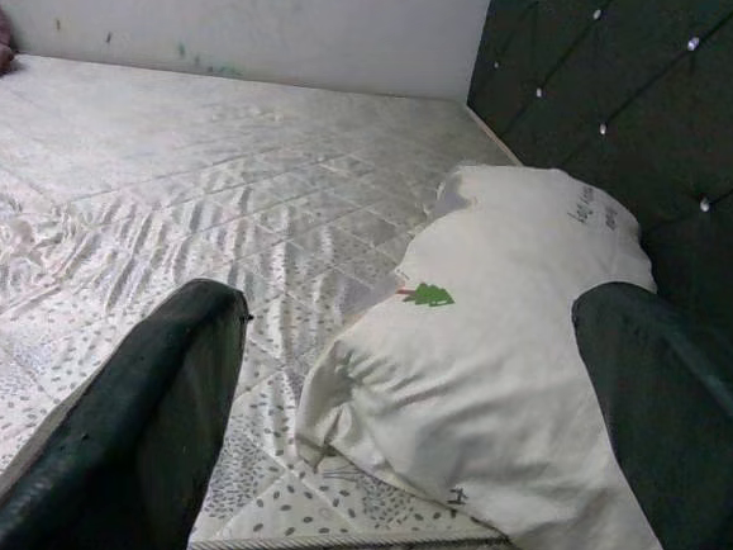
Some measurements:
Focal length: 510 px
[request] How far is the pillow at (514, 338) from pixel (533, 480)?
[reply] 11.9cm
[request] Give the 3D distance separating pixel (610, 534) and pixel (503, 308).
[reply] 20.5cm
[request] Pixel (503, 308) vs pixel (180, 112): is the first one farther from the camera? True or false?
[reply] false
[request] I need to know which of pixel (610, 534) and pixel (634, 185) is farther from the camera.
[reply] pixel (634, 185)
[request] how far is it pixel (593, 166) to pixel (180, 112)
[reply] 89.7cm
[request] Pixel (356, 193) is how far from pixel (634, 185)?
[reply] 48.3cm
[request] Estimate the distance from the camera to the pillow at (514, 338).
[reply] 46.2cm
